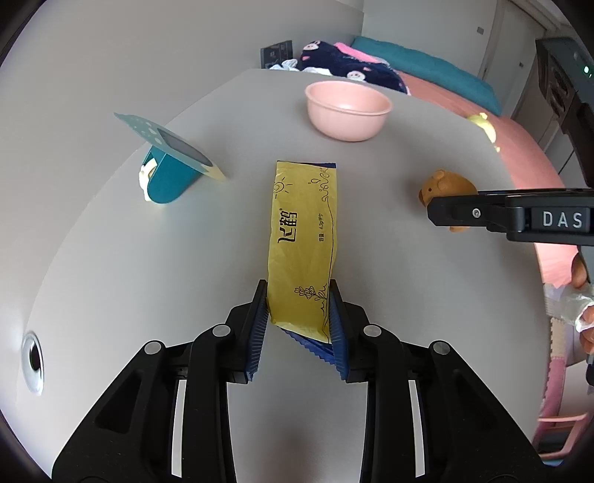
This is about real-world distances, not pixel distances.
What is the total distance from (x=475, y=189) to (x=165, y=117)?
35.0cm

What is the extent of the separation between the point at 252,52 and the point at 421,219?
457 millimetres

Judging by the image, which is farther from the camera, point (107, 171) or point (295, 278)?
point (107, 171)

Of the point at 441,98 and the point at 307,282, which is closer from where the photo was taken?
the point at 307,282

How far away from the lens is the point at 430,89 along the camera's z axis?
115.1 centimetres

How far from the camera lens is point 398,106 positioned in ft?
0.954

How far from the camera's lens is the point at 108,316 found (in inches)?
4.47

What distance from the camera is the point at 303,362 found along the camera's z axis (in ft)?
0.365

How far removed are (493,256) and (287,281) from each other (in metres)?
0.186

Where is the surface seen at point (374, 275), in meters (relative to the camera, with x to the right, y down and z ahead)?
(0.049, 0.024, 0.140)

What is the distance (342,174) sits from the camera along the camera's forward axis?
0.191 m

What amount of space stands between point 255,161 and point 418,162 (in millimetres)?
166

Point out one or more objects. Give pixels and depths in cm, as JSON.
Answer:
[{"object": "grey table", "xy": [111, 278], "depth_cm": 12.9}, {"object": "yellow wrapper", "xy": [302, 237], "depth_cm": 12.3}, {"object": "toy", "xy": [447, 189], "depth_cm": 12.2}]

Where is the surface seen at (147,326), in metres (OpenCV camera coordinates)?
(-0.095, 0.056, 0.115)

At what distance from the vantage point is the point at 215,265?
0.141 metres

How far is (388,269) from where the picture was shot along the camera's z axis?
0.470ft

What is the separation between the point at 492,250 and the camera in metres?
0.154

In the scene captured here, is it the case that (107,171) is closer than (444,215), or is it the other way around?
(444,215)
